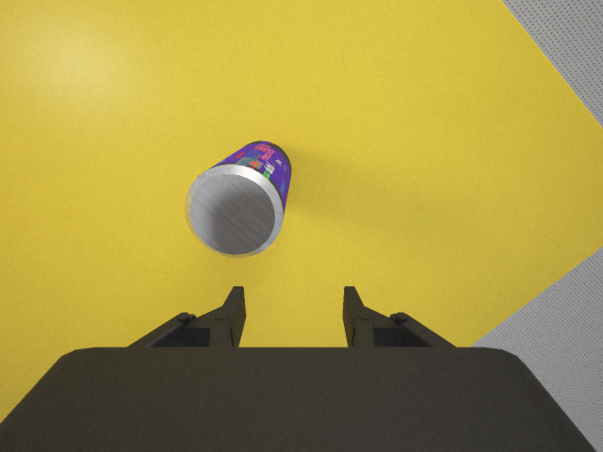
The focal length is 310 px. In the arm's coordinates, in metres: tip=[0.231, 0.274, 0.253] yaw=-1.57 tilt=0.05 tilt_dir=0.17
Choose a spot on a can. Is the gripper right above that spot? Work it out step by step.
Can: pixel (240, 201)
Where the gripper would land: (298, 207)
Gap right in the image ≈ -0.028 m
Gap up in the image ≈ 0.045 m
Image right, in the arm's axes = (cos(yaw), sin(yaw)) = (cos(-1.57), sin(-1.57)) = (0.001, -1.000)
Image up, in the arm's axes = (-sin(yaw), cos(yaw)) = (1.000, 0.001)
Move = gap right × image right + gap up × image up = -0.028 × (0.001, -1.000) + 0.045 × (1.000, 0.001) = (0.045, 0.028) m
Target = tip + move = (0.231, 0.274) + (0.045, 0.028) = (0.276, 0.302) m
Length of the move = √(0.045² + 0.028²) = 0.053 m
Lined up (within 0.02 m)? 0.053 ≥ 0.02, so no
